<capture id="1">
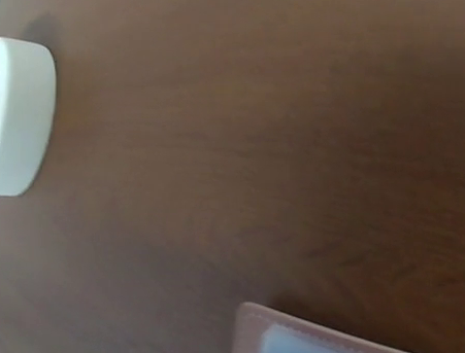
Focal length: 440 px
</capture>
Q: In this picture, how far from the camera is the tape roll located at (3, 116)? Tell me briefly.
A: Close to 0.235 m.
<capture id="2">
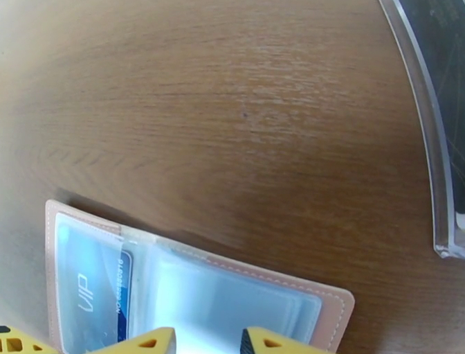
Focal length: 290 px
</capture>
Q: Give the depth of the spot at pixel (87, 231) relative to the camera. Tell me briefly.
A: Its depth is about 0.132 m.
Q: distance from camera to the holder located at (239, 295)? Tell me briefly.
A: Around 0.105 m.
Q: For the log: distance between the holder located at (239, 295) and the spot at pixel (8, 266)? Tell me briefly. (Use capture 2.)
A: Roughly 0.202 m in a straight line.
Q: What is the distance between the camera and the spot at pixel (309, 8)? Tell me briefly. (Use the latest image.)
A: Depth: 0.099 m.
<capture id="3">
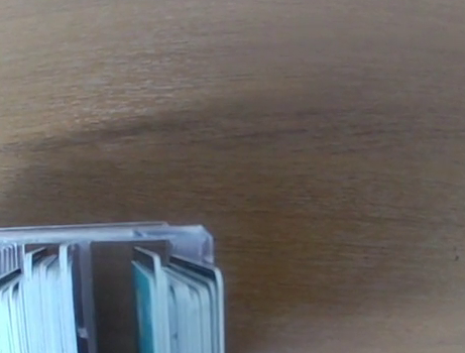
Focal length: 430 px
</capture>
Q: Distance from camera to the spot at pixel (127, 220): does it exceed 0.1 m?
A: Yes
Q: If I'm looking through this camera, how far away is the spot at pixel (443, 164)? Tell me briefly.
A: 0.148 m.
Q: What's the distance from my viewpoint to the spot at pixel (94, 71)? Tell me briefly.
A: The depth is 0.161 m.
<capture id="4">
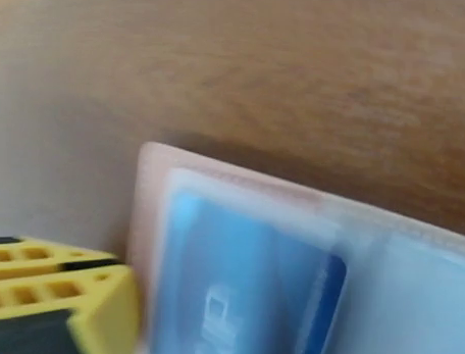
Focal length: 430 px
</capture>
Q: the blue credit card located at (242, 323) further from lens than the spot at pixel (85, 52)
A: No
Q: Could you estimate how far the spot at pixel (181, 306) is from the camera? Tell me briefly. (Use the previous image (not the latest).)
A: 0.077 m, roughly.
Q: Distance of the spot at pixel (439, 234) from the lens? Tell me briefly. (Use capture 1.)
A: Roughly 0.108 m.
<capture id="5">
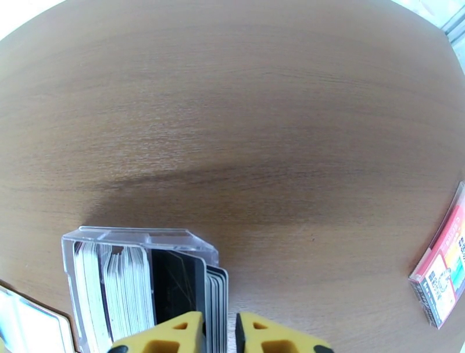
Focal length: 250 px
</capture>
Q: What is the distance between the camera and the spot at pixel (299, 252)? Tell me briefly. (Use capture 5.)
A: I'd estimate 0.169 m.
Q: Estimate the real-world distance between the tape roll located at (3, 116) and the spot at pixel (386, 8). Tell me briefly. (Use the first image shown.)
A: roughly 0.217 m
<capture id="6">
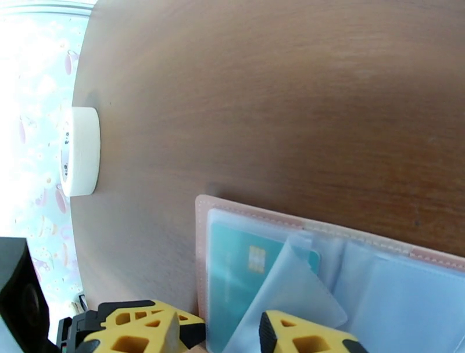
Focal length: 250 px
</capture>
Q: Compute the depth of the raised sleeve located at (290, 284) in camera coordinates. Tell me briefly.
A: The camera is 0.097 m from the raised sleeve located at (290, 284).
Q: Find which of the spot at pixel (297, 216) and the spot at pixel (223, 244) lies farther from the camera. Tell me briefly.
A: Looks like the spot at pixel (223, 244).
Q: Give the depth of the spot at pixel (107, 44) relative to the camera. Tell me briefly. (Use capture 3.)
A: Approximately 0.162 m.
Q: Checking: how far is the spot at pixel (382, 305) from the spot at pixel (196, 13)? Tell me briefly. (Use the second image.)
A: Straight line: 0.144 m.
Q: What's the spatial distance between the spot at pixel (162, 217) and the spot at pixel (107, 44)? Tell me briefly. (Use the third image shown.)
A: The distance is about 0.074 m.
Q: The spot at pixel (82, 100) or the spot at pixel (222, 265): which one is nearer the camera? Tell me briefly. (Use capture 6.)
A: The spot at pixel (222, 265) is closest.
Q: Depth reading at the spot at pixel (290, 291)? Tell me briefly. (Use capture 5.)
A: Roughly 0.168 m from the viewpoint.
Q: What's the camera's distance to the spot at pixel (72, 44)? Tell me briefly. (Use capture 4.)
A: Maybe 0.162 m.
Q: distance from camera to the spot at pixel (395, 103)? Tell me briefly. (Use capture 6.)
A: About 0.064 m.
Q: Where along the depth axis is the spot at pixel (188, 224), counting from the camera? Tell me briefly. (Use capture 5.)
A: About 0.171 m.
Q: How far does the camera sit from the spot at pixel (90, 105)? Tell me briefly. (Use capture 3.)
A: I'd estimate 0.160 m.
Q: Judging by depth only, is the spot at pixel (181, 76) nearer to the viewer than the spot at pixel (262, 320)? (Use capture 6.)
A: No
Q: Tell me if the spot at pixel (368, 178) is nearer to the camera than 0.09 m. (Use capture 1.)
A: No
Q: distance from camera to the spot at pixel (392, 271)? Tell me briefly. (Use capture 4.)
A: Estimated at 0.097 m.
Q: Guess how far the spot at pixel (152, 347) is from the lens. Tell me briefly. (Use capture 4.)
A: Looks like 0.133 m.
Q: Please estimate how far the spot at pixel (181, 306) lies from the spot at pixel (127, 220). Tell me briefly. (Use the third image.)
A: It's about 0.083 m.
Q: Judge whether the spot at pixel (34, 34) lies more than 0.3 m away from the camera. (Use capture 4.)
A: No
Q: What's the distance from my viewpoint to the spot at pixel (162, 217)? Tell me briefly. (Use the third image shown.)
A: Looks like 0.153 m.
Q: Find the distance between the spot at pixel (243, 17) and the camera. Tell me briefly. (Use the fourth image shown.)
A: 0.123 m.
